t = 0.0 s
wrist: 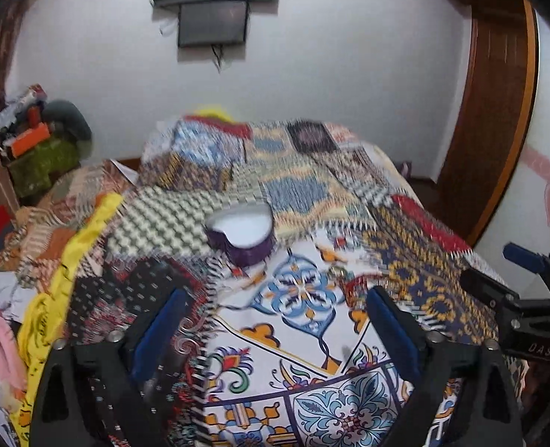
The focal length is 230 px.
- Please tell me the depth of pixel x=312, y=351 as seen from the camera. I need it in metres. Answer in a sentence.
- The depth is 0.150 m.
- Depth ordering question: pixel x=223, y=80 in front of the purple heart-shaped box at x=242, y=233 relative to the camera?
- No.
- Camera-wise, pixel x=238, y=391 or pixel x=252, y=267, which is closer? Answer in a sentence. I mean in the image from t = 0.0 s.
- It's pixel x=238, y=391.
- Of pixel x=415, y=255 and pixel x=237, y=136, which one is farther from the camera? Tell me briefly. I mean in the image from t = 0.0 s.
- Farther: pixel x=237, y=136
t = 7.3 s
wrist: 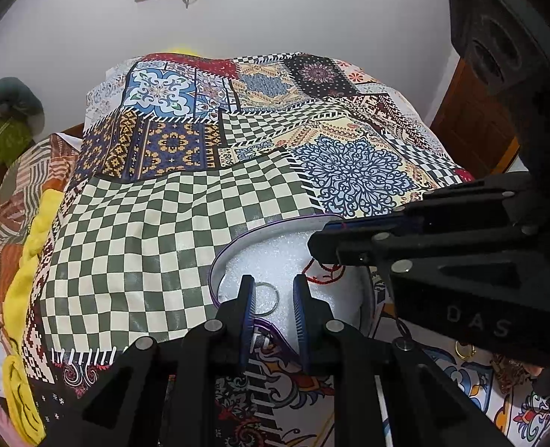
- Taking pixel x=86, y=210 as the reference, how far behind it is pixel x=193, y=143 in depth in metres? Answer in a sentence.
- I'd say 0.118 m.
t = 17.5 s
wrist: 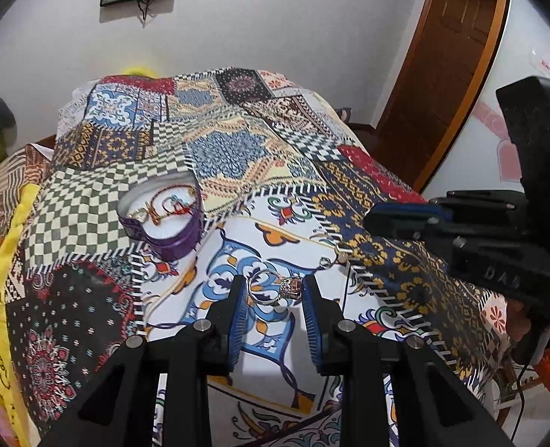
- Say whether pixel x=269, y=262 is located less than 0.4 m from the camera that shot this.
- Yes.
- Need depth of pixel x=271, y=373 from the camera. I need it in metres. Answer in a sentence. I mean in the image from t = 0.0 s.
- It's roughly 0.136 m from the lens.
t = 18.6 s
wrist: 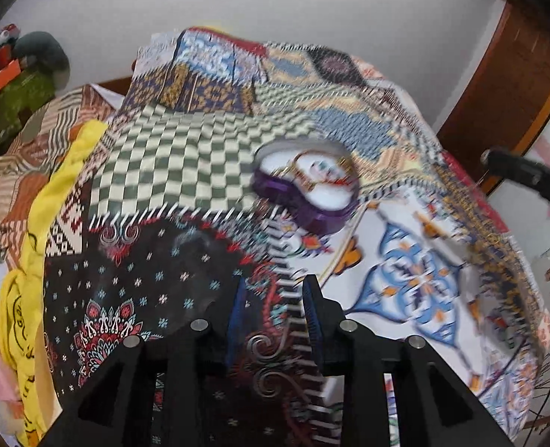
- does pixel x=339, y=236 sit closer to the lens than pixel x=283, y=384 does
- No.
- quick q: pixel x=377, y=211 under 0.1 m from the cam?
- No.
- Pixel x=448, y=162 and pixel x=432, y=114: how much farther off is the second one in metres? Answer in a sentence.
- Pixel x=432, y=114 is 1.274 m farther back.
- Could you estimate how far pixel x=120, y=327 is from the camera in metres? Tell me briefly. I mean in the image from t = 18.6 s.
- About 0.122 m from the camera.
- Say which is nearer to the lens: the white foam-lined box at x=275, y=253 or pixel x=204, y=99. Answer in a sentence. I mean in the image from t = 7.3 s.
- The white foam-lined box at x=275, y=253 is nearer.
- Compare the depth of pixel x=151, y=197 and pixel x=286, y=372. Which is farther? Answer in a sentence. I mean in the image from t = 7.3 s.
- Pixel x=151, y=197 is the more distant one.
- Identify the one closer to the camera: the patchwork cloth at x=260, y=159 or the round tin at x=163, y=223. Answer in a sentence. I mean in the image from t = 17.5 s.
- The round tin is closer.
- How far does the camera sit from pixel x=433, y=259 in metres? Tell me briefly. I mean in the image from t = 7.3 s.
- About 0.060 m from the camera.
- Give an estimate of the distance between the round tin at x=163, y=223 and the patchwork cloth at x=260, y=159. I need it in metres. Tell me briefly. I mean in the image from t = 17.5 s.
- Approximately 0.158 m.
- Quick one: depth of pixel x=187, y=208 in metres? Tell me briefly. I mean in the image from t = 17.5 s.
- Somewhere near 0.225 m.
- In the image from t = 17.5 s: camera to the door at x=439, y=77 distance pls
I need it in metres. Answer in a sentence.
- I'd estimate 1.181 m.
